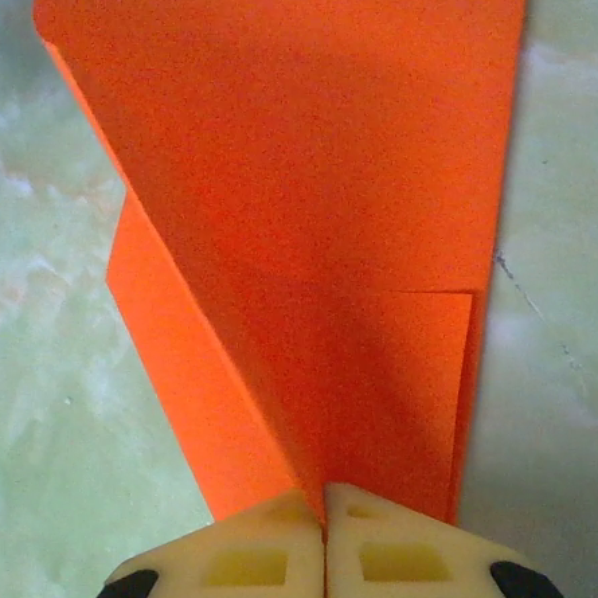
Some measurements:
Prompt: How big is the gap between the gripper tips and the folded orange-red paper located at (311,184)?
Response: Roughly 65 millimetres

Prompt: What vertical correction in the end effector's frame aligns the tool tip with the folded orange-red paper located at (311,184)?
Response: Up by 49 millimetres

